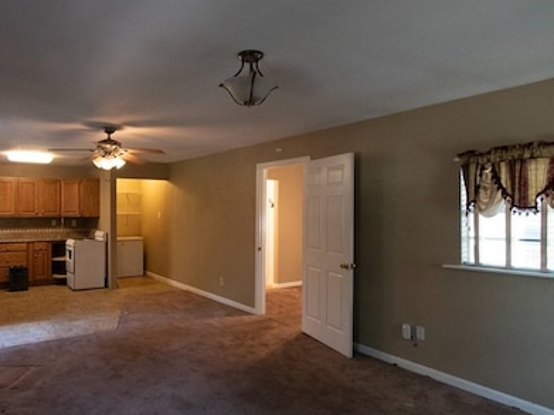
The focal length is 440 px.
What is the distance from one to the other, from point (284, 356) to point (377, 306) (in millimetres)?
1032

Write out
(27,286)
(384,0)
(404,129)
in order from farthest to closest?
(27,286), (404,129), (384,0)

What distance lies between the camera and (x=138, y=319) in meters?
5.42

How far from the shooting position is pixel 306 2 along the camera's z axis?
2044mm

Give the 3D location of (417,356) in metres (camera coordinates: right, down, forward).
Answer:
(1.23, 1.34, 4.07)

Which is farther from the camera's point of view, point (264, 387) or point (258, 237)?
point (258, 237)

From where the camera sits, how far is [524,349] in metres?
3.42

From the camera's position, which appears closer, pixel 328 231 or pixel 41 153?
pixel 328 231

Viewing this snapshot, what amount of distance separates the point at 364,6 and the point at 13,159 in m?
6.79

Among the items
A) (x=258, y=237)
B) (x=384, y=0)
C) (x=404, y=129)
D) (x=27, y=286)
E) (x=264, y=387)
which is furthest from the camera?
(x=27, y=286)

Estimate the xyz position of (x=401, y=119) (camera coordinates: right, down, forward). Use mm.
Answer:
(1104, -792, 4235)

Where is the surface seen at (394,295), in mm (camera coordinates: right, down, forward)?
(1075, 830, 4263)

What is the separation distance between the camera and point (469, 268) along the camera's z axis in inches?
147

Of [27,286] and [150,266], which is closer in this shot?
[27,286]

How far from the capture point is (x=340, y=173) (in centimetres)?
452

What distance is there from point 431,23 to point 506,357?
2.52 metres

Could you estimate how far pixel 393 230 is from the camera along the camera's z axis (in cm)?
429

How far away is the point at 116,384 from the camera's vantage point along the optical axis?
336cm

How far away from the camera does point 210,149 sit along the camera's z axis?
20.8 feet

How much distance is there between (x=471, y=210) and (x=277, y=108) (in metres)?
1.80

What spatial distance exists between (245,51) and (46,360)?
10.8 ft

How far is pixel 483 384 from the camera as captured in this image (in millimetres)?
3625

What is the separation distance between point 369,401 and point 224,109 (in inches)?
105
